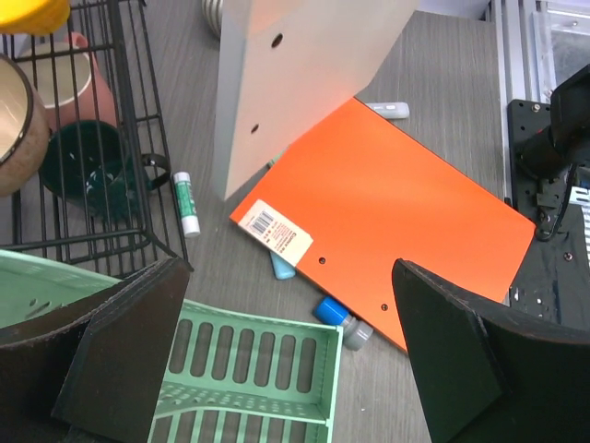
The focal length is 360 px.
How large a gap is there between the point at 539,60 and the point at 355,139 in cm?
35.8

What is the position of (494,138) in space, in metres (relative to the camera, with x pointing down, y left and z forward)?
(-0.121, -0.285, 0.515)

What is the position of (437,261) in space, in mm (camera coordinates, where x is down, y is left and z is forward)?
(45, -168, 428)

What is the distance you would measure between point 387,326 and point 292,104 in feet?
0.845

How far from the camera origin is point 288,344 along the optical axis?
411mm

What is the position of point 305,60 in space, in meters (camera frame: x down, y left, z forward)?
(-0.107, -0.006, 0.237)

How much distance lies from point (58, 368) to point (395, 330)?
375 mm

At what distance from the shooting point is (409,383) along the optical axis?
40.8 centimetres

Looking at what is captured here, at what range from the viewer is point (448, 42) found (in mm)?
565

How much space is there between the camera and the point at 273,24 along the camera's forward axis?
6.89 inches

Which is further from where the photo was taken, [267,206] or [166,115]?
[166,115]

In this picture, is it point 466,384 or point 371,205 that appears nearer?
point 466,384

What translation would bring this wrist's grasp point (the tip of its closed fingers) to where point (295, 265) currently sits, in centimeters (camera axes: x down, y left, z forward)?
(2.8, -0.3, 25.3)

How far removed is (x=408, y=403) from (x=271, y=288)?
20.1cm

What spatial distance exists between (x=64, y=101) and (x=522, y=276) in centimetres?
55.9

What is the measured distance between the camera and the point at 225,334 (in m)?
0.410

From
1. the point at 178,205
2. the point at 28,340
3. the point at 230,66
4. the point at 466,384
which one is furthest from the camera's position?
the point at 178,205

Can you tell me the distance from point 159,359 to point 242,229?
0.296 metres

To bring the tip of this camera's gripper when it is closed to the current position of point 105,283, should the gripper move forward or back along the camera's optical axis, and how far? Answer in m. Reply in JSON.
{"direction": "forward", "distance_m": 0.058}

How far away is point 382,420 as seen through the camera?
0.394m

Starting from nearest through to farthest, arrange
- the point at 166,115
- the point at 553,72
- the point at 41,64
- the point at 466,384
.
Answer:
the point at 466,384 → the point at 41,64 → the point at 166,115 → the point at 553,72

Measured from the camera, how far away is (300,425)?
1.267 ft

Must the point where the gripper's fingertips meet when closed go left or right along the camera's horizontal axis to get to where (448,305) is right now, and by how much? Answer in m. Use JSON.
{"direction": "right", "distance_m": 0.045}

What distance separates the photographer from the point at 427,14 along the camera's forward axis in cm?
58.2

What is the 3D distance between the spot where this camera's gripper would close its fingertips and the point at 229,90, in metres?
0.117

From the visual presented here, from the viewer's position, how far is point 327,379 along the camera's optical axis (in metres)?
0.364
